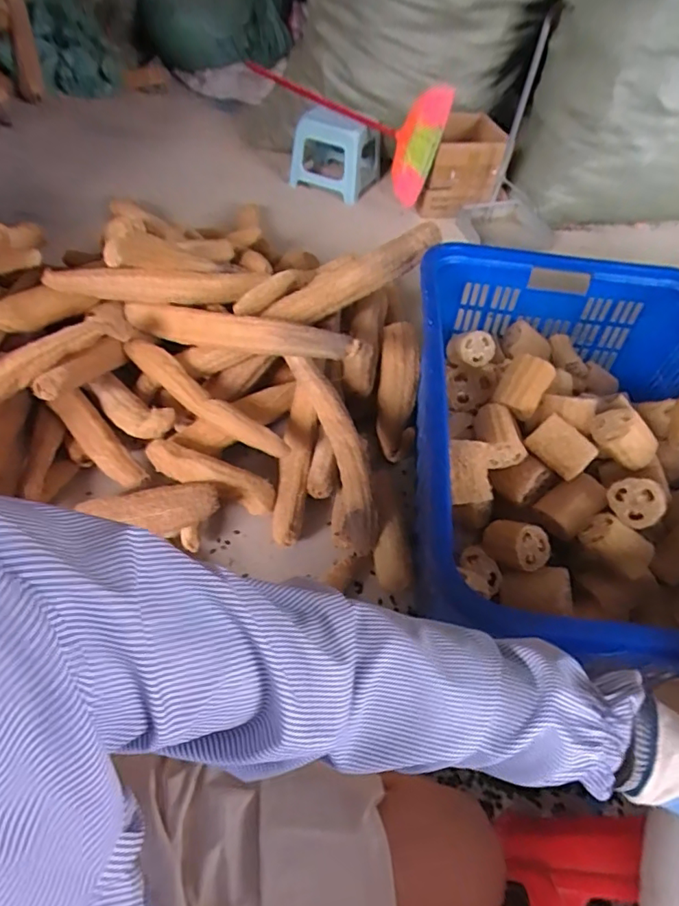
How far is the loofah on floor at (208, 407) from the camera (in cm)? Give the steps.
Edge pixels: (127, 342), (281, 458)
Actual size ≈ 37.7 cm
Size in pixels = √((281 - 127)² + (458 - 342)²) = 193 px
Focal length ≈ 530 px
Depth = focal length · actual size / size in pixels = 530 · 37.7 / 193 = 103.5 cm
